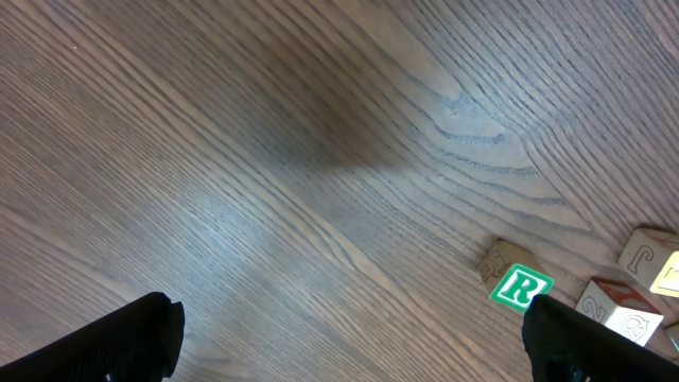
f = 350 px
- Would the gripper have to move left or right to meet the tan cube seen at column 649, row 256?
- right
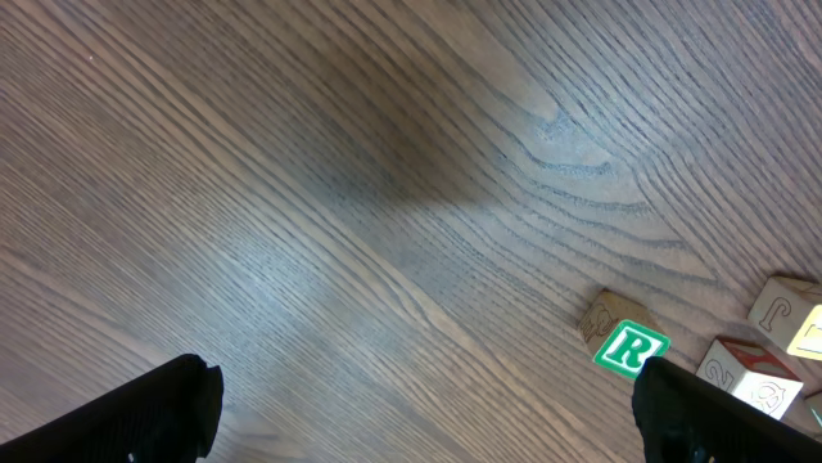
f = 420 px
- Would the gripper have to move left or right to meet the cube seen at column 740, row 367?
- right
